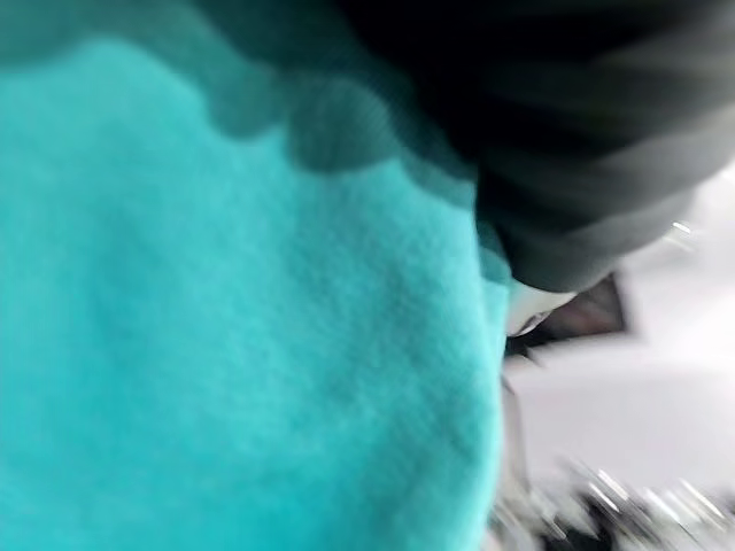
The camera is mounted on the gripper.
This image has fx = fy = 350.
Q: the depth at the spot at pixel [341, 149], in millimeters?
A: About 65 millimeters.
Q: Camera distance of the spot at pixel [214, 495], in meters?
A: It's 0.064 meters away.
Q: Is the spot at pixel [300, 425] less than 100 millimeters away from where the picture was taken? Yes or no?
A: Yes
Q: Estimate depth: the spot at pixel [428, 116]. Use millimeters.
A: Its depth is about 69 millimeters.
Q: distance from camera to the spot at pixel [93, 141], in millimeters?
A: Around 60 millimeters.
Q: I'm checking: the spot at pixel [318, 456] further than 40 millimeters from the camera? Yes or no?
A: Yes
